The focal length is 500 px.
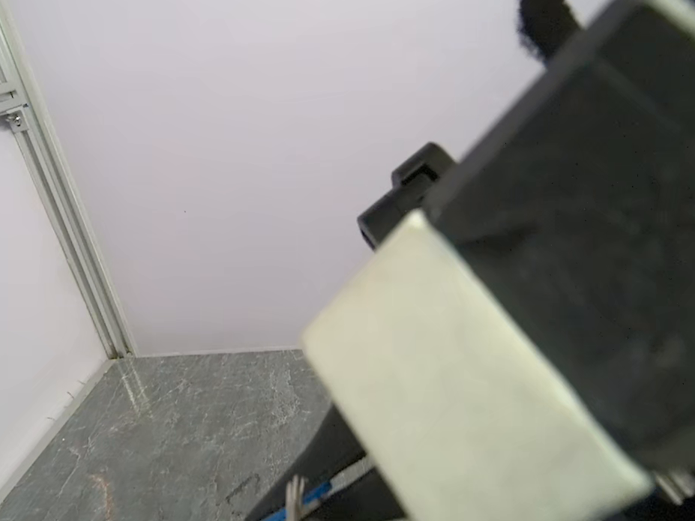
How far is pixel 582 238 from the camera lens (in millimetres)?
45

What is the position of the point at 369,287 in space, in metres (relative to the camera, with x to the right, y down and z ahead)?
(0.002, 0.003, 0.055)

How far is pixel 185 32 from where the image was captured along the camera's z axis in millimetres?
601

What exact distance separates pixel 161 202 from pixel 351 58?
0.319 meters

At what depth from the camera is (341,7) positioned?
575 mm

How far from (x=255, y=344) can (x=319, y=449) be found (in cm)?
65.3

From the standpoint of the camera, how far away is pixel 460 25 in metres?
0.572

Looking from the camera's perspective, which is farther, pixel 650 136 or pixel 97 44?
pixel 97 44

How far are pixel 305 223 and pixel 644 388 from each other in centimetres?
64.8

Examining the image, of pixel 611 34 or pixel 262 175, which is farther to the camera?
pixel 262 175

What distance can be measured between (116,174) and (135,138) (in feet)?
0.204

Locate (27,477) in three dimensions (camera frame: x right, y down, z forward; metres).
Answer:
(-0.385, 0.243, 0.554)

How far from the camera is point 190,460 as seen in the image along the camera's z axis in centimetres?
54.3

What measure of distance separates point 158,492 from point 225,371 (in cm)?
19.5

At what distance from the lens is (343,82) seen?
0.608m

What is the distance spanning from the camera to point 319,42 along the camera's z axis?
59.2cm

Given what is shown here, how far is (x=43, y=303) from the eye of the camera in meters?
0.674

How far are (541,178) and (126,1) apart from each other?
0.680 metres

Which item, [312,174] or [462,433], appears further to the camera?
[312,174]

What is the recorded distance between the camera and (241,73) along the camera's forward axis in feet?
2.015

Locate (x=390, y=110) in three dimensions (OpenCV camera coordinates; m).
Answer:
(0.045, -0.165, 0.615)
